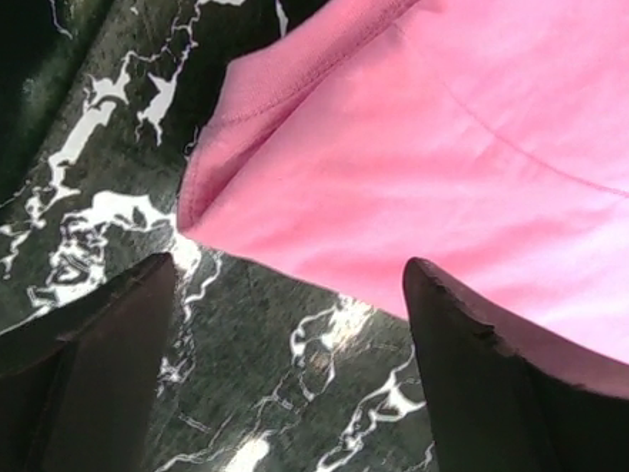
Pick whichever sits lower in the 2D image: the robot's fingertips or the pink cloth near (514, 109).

the robot's fingertips

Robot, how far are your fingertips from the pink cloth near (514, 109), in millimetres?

99 mm

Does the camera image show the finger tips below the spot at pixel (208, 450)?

no

